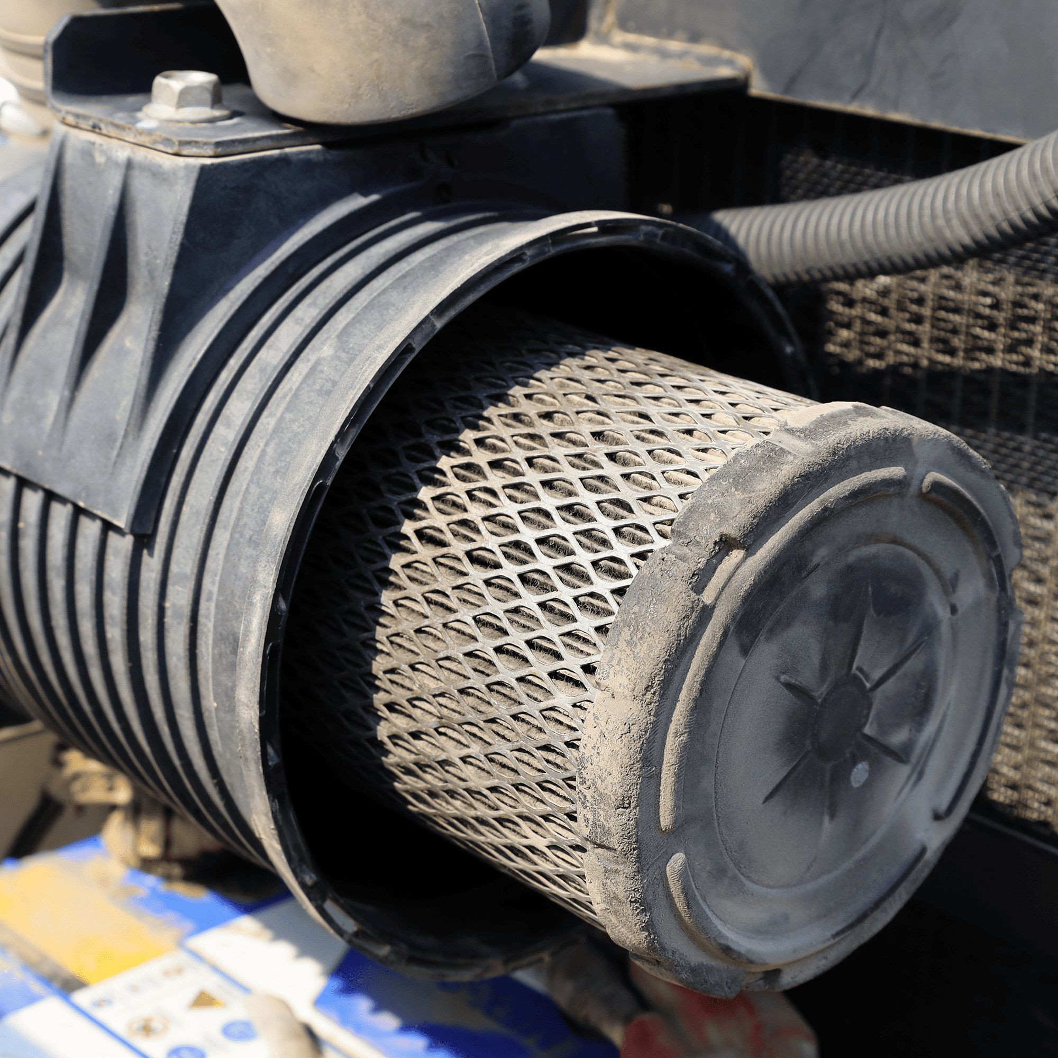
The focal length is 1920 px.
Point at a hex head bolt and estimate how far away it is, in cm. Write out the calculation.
Position in the image: (186, 97)
Opposite edges: (150, 96), (220, 98)
Span in the image = sqrt((220 - 150)^2 + (98 - 96)^2) = 70 px
Real span: about 2.0 cm
Distance from the camera = focal length * real span / span in the image = 1920 * 2.0 / 70 = 54.9 cm
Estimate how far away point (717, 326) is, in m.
0.62
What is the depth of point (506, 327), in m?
0.58
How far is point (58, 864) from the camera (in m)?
0.71
